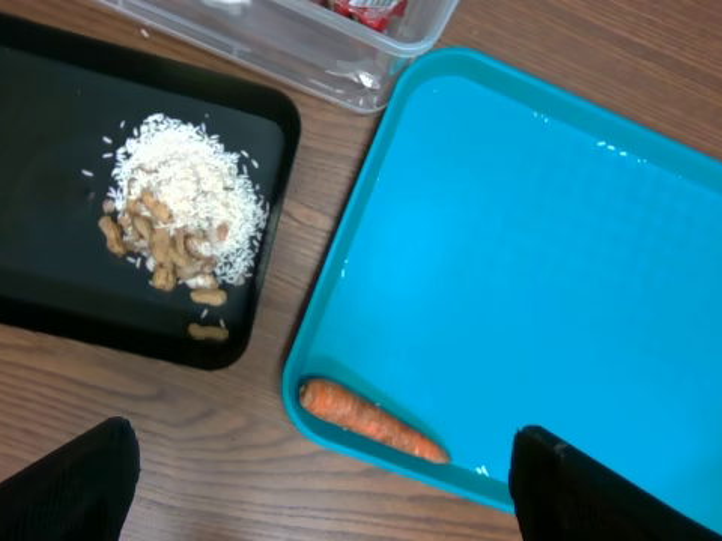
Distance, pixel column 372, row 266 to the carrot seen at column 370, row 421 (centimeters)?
11.0

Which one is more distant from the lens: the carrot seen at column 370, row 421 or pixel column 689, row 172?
pixel column 689, row 172

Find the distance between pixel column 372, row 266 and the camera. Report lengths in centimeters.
36.3

